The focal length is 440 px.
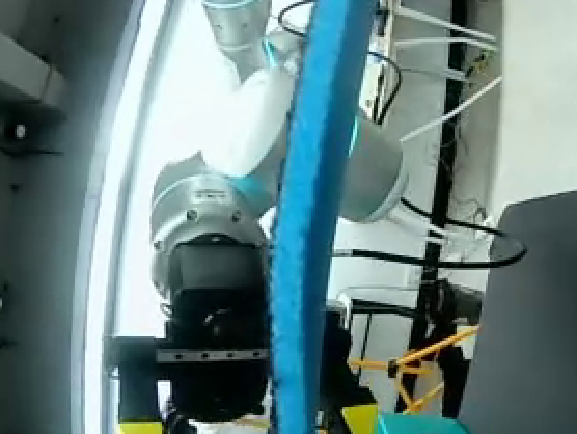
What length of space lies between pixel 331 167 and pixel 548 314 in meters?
0.559

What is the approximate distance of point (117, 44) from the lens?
3.111 metres

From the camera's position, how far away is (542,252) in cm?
54.9

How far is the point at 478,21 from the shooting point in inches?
116.81

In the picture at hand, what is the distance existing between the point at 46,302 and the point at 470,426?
124.96 inches

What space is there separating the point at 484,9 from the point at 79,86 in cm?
311.4

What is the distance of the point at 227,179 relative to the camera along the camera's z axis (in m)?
0.381

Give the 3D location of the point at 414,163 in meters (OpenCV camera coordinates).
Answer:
(0.953, -0.440, 3.264)

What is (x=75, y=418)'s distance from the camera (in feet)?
9.201

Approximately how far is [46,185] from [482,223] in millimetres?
3087

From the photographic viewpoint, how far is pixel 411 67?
128.82 inches

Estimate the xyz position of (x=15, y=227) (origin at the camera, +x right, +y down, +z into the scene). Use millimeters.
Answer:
(-2122, -24, 2948)

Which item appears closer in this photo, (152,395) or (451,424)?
(152,395)

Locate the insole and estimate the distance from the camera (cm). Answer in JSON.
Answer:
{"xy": [308, 200], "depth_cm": 6.9}

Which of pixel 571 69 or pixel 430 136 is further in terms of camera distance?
pixel 430 136

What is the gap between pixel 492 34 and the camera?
2.686m

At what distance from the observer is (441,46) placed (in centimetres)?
329.3

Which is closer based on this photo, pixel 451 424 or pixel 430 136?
pixel 451 424
